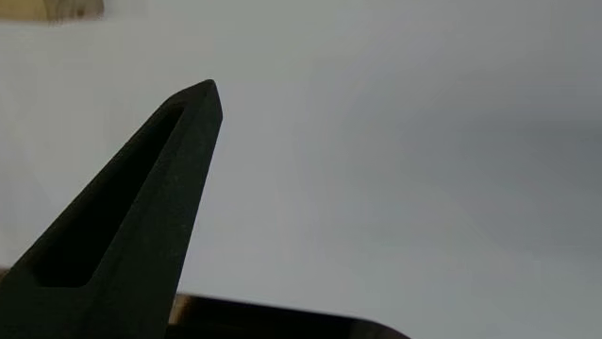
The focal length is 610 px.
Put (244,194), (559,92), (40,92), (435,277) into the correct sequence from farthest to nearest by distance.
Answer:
1. (40,92)
2. (244,194)
3. (435,277)
4. (559,92)

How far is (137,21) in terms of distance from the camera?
340 mm

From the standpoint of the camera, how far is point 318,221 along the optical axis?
33.0 centimetres

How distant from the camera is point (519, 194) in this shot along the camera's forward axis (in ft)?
0.874

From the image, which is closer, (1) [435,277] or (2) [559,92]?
(2) [559,92]

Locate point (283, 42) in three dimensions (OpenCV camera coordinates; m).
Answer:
(-0.008, -0.062, 0.298)

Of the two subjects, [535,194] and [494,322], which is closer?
[535,194]

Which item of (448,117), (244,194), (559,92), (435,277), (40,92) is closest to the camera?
(559,92)

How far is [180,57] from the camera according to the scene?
334 mm

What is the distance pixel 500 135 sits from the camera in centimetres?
26.0

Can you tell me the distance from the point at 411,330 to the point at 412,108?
121 millimetres

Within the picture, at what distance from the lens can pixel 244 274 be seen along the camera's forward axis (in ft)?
1.224

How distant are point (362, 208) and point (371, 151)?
3.2 cm

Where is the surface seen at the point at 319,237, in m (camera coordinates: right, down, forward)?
(0.011, 0.036, 0.334)

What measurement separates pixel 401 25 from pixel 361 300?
15.3 cm

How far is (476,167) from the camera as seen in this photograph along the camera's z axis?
272mm

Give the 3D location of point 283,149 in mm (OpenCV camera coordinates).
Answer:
(-8, -11, 324)

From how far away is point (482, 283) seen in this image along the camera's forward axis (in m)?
0.292

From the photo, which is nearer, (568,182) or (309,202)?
(568,182)

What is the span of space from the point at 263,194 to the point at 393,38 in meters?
0.120

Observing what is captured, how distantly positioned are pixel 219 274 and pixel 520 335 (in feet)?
0.594

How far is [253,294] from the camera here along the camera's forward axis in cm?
37.6

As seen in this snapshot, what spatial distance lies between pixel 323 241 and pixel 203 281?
9.8 cm
